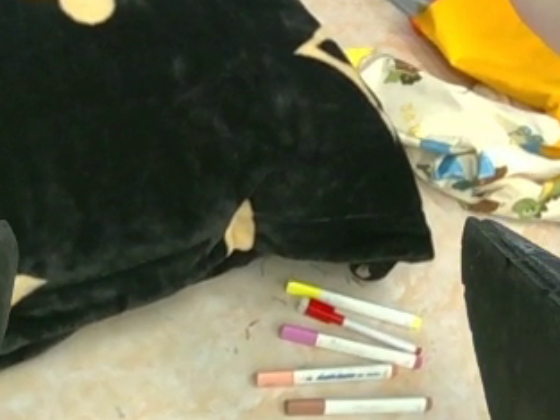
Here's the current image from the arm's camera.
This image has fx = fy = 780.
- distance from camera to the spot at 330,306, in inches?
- 27.1 in.
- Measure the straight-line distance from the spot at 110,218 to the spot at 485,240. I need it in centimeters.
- Around 42.6 cm, point to point.
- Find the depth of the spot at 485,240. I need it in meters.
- The spot at 485,240 sits about 0.138 m away.
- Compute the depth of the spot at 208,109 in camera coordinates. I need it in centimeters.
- 56.7 cm, roughly.
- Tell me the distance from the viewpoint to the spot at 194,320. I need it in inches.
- It's roughly 25.9 in from the lens.
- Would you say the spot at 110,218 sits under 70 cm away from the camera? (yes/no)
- yes
